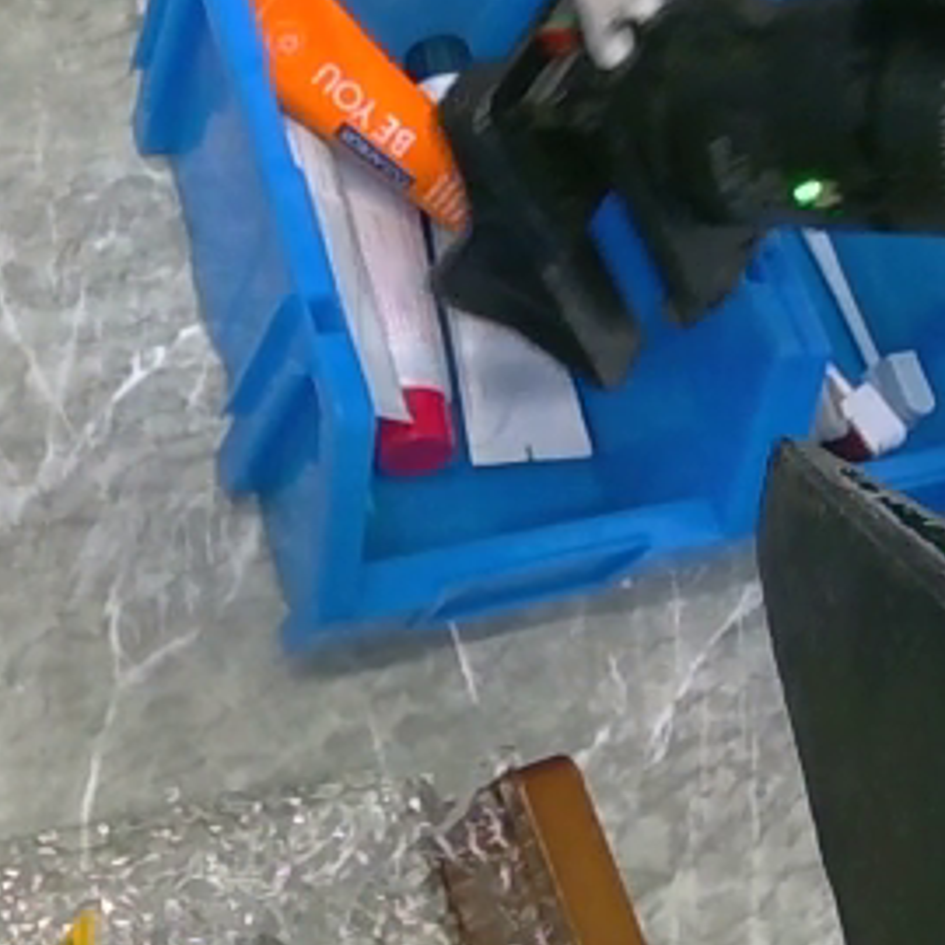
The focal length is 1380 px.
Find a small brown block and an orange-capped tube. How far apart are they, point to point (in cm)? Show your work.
Small brown block: pixel (530, 873), depth ≈ 34.3 cm
Orange-capped tube: pixel (341, 85), depth ≈ 47.0 cm
Difference across the image ≈ 22.4 cm
Depth difference = 47.0 - 34.3 = 12.7 cm
Distance = √(difference across the image² + depth difference²) = √(22.4² + 12.7²) = 25.7 cm
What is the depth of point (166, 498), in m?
0.441
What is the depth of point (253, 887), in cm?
39.0
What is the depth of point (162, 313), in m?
0.475
